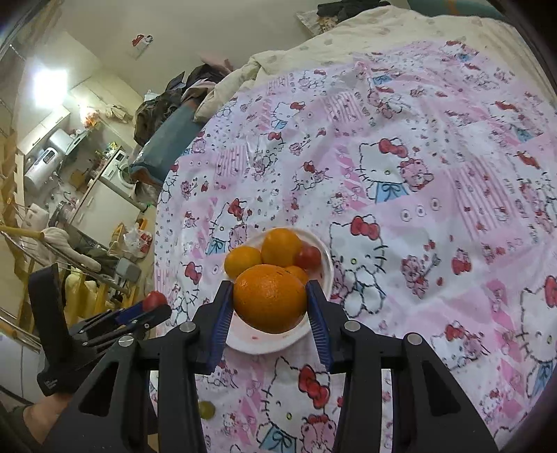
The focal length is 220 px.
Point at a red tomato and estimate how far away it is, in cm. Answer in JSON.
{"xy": [308, 258], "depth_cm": 27.2}
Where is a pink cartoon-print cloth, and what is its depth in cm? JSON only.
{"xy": [414, 156], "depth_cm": 26.0}
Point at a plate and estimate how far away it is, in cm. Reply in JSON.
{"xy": [244, 338], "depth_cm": 26.7}
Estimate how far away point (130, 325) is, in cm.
15.9
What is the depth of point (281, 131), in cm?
46.9
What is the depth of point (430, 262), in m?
0.196
